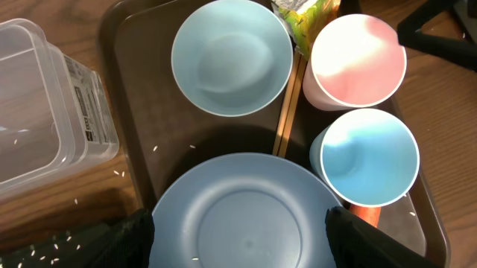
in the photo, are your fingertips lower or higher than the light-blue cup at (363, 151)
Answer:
In the photo, the fingertips appear lower than the light-blue cup at (363, 151).
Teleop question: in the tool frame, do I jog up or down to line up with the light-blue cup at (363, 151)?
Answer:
For pointing at the light-blue cup at (363, 151), the required vertical shift in the gripper's frame is down.
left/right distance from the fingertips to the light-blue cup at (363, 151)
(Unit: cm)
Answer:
Roughly 12.9 centimetres to the right for the light-blue cup at (363, 151).
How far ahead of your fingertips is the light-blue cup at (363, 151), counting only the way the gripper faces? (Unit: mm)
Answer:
148 millimetres from the fingertips.
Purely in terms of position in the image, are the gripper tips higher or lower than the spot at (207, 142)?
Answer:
The gripper tips are lower in the image.
